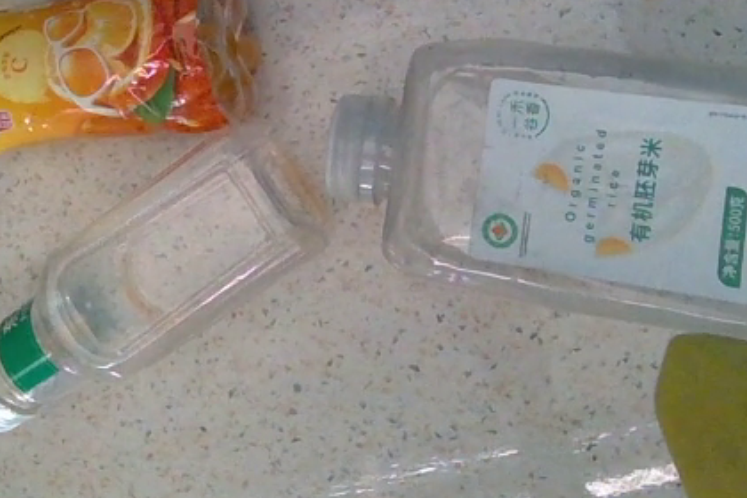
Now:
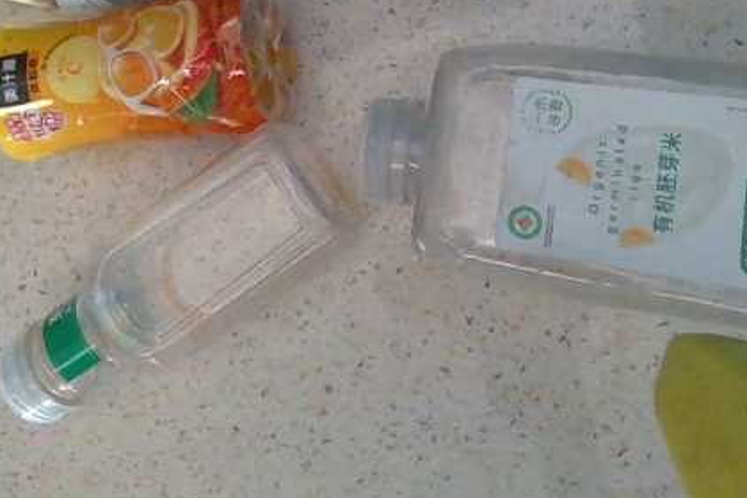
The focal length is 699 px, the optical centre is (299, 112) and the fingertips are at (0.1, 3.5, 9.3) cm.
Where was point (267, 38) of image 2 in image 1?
[228, 29]
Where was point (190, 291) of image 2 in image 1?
[154, 292]
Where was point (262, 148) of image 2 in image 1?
[224, 152]
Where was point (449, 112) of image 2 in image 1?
[421, 114]
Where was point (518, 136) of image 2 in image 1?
[493, 140]
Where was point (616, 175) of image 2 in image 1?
[593, 181]
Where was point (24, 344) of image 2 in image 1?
out of view
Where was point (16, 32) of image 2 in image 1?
out of view
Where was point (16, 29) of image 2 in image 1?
out of view
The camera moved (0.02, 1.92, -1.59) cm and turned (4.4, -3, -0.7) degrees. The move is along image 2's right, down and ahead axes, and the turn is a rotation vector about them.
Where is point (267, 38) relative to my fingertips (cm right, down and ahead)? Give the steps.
Same point in image 1: (228, 29)
Lens distortion: small
Without the rotation = (228, 29) rotated by (-4.4, 3, 0.7) degrees = (266, 83)
Disparity in y = 83 - 38 = 45 px
Pixels from centre = 83 - 112 = -29 px
Depth = (focal length * move down - pixels from centre * move ahead) / disparity = (699 * 1.92 - (-29) * (-1.59)) / 45 = (1342.08 - 46.11) / 45 = 1295.97 / 45 = 28.8 cm
Right of the camera = (x - centre x) * depth / focal length = (267 - 299) * 28.8 / 699 = -1.3 cm
Down from the camera = (y - centre y) * depth / focal length = (38 - 112) * 28.8 / 699 = -3.0 cm
From the fingertips = (right, down, depth) - fingertips = (-1.3, -3.0, 28.8) - (0.1, 3.5, 9.3) = (-1.4, -6.5, 19.5) cm
Is that point where the fingertips would close? no
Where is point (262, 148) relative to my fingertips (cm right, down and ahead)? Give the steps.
Same point in image 1: (224, 152)
Lens distortion: small
Without the rotation = (224, 152) rotated by (-4.4, 3, 0.7) degrees = (260, 205)
Disparity in y = 205 - 148 = 57 px
Pixels from centre = 205 - 112 = 93 px
Depth = (focal length * move down - pixels from centre * move ahead) / disparity = (699 * 1.92 - 93 * (-1.59)) / 57 = (1342.08 - (-147.87)) / 57 = 1489.95 / 57 = 26.1 cm
Right of the camera = (x - centre x) * depth / focal length = (262 - 299) * 26.1 / 699 = -1.4 cm
Down from the camera = (y - centre y) * depth / focal length = (148 - 112) * 26.1 / 699 = 1.3 cm
From the fingertips = (right, down, depth) - fingertips = (-1.4, 1.3, 26.1) - (0.1, 3.5, 9.3) = (-1.5, -2.2, 16.8) cm
Is that point where the fingertips would close? no
